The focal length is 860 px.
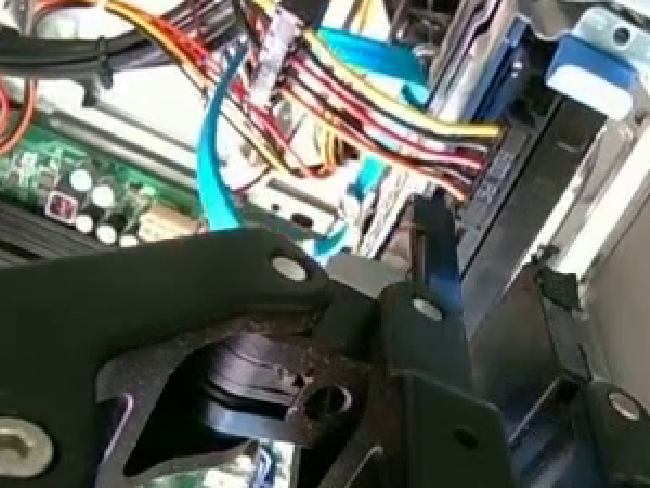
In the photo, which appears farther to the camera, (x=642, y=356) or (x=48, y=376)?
(x=642, y=356)

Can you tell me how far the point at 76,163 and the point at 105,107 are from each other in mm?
24

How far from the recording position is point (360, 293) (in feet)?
0.40

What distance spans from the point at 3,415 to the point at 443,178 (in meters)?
0.12

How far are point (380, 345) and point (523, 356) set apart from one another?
0.04m

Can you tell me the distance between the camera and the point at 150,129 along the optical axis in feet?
1.13

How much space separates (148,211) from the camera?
0.35m

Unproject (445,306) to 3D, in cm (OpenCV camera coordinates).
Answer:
(1.7, 0.9, 12.2)

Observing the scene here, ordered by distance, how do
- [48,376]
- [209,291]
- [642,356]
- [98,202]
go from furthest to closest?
1. [98,202]
2. [642,356]
3. [209,291]
4. [48,376]

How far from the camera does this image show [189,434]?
0.11 m

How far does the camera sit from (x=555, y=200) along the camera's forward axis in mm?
182

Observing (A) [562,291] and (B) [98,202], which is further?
(B) [98,202]

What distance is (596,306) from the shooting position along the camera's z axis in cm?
33.1

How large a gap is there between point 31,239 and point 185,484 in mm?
137

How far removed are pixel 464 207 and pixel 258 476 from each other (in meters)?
0.25

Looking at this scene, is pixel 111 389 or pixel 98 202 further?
pixel 98 202

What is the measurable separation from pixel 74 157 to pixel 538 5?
0.22 m

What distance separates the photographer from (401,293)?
0.12m

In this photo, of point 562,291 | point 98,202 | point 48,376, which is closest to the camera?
point 48,376

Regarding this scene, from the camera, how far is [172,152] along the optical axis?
0.35 metres

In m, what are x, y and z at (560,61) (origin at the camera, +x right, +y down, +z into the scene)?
(0.044, -0.034, 0.161)

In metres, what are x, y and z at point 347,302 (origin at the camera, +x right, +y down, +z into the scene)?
(0.003, 0.008, 0.118)

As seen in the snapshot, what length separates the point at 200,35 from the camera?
0.27 m
